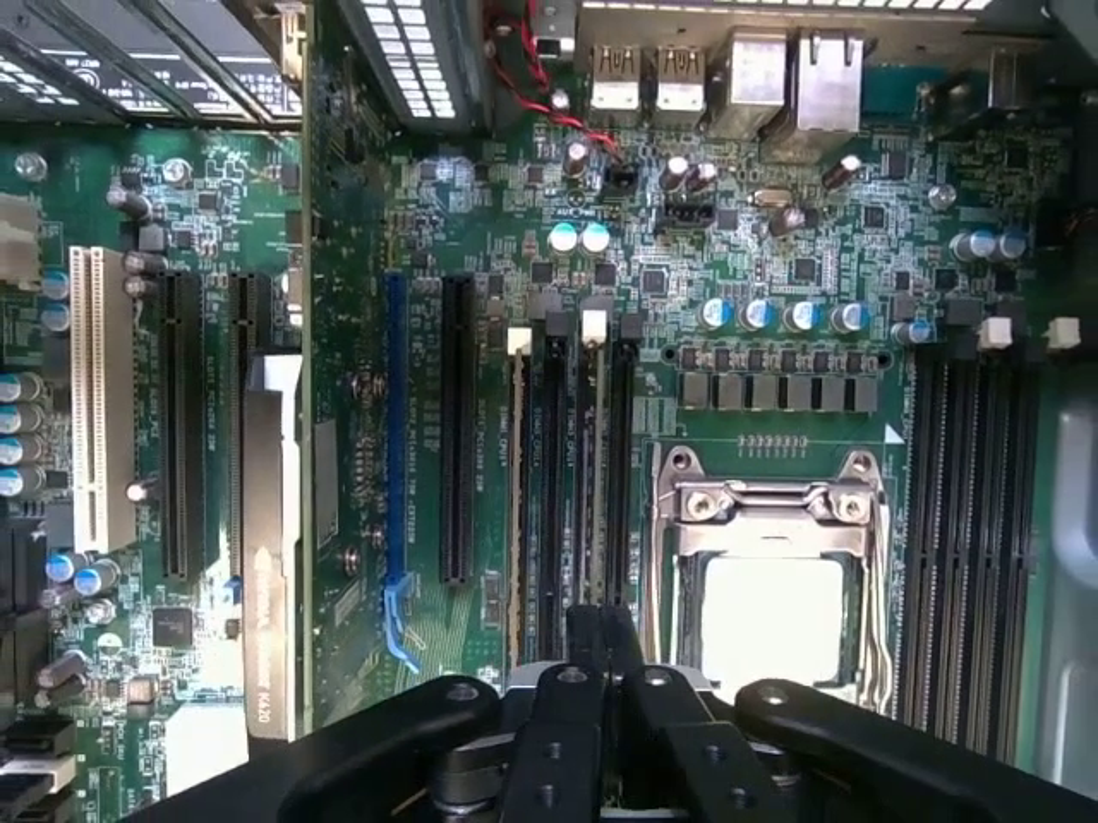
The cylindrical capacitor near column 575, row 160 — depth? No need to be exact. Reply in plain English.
The cylindrical capacitor near column 575, row 160 sits 0.19 metres from the camera.
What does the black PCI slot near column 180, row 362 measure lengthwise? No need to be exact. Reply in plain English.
From one end to the other, the black PCI slot near column 180, row 362 is roughly 0.09 metres.
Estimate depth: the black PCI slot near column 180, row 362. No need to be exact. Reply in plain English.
From the viewpoint of this photo, the black PCI slot near column 180, row 362 is 0.19 metres away.
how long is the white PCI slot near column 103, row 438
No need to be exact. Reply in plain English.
Tip to tip, the white PCI slot near column 103, row 438 measures about 0.08 metres.
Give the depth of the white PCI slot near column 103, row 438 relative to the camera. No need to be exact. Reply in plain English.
The distance from the camera to the white PCI slot near column 103, row 438 is 0.19 metres.
